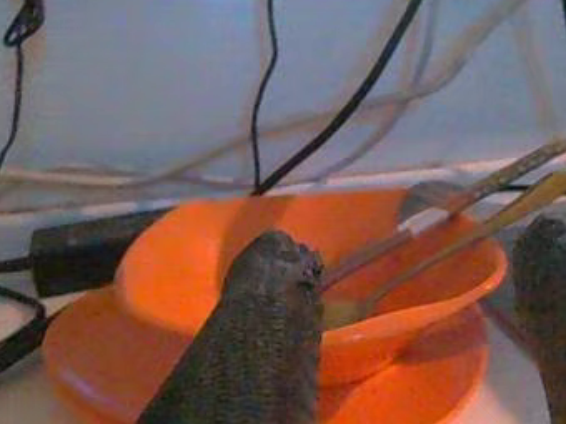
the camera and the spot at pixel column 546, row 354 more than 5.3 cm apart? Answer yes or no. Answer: yes
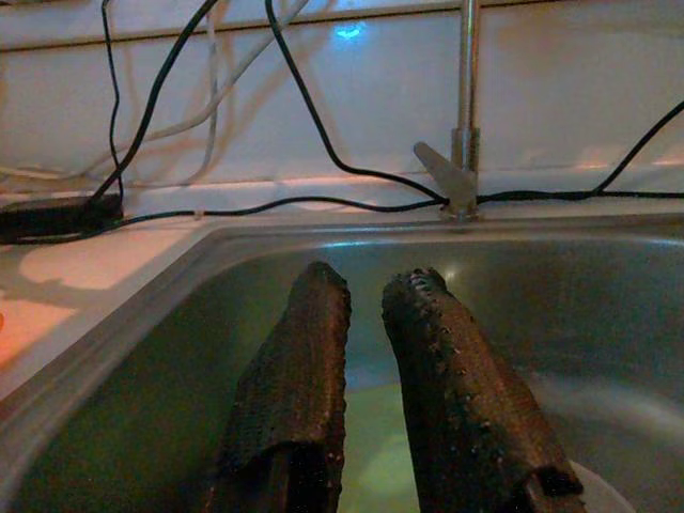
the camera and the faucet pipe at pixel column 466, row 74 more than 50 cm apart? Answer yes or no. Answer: no
